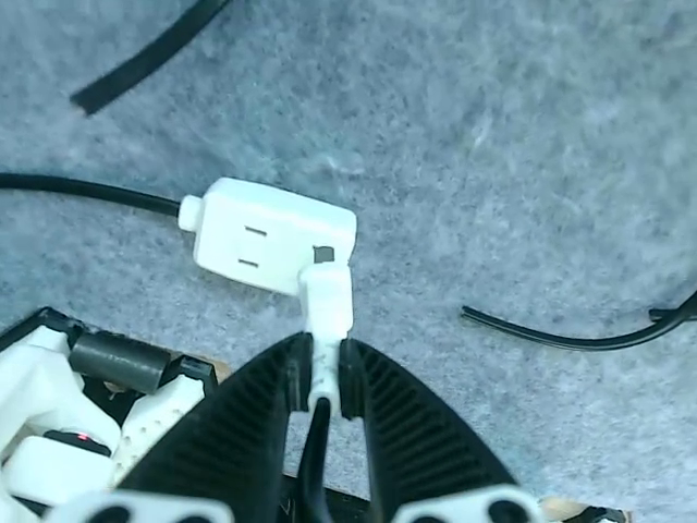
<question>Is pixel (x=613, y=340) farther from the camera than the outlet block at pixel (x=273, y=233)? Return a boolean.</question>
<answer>true</answer>
